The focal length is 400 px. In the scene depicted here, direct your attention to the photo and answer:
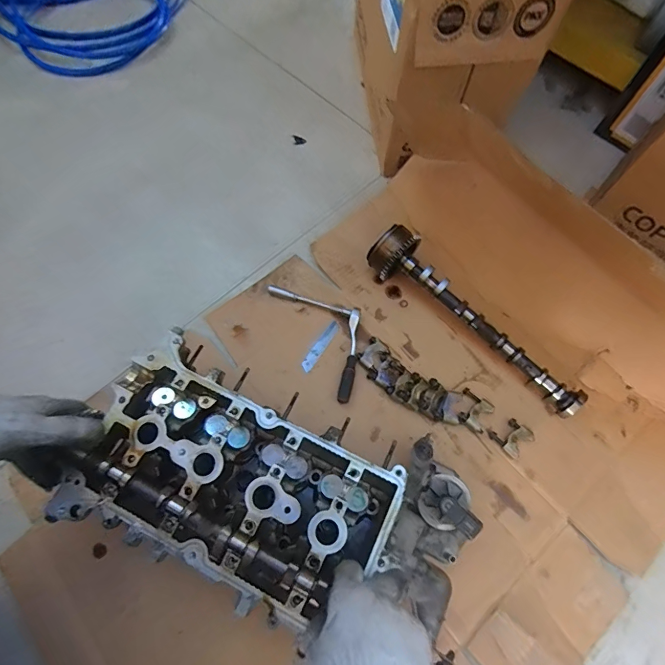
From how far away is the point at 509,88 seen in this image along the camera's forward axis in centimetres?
63.0

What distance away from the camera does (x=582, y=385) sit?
616 mm

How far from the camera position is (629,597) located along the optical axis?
0.50 metres

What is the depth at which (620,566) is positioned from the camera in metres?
0.52

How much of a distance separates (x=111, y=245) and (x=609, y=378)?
0.84m

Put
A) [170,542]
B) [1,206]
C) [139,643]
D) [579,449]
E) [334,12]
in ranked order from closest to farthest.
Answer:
[170,542] → [139,643] → [579,449] → [1,206] → [334,12]

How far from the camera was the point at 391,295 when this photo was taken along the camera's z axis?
2.190ft

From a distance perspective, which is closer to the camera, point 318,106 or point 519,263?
point 519,263

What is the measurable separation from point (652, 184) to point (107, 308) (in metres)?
0.89

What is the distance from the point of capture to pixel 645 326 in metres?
0.58

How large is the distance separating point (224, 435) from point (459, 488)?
27.5 centimetres

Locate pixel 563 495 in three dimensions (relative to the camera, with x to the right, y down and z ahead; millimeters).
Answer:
(322, 227, 552)

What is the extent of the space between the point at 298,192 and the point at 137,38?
53.9 cm

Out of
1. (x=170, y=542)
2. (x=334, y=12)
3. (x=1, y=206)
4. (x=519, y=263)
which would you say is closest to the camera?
(x=170, y=542)

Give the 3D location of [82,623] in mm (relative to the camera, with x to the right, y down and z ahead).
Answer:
(-302, 352, 480)

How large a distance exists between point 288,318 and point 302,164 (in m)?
0.37

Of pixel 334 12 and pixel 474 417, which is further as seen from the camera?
pixel 334 12

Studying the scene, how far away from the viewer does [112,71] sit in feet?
2.90

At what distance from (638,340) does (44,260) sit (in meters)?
0.96

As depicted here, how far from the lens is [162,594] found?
1.602ft

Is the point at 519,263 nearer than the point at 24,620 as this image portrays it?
No

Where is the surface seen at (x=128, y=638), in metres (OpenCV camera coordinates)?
(-0.243, 0.365, 0.474)

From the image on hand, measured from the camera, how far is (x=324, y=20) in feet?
3.32
